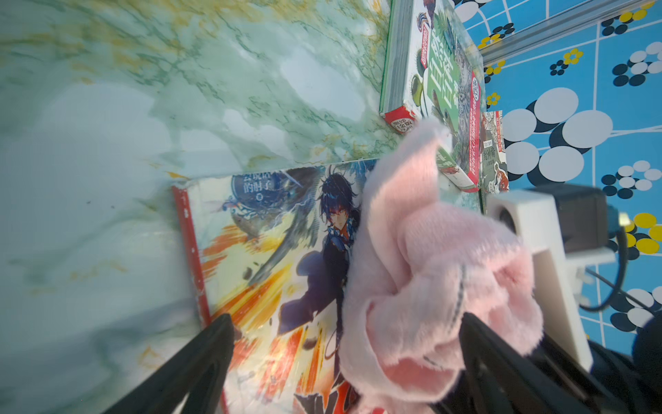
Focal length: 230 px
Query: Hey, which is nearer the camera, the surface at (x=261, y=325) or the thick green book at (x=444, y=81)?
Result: the surface at (x=261, y=325)
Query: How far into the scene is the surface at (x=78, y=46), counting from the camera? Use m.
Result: 0.083 m
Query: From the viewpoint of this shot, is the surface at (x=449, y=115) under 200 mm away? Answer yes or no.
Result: no
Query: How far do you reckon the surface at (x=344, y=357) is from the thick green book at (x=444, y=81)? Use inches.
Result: 11.5 in
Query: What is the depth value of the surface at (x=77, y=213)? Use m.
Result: 0.081 m
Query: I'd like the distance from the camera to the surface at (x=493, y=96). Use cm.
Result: 63.9 cm
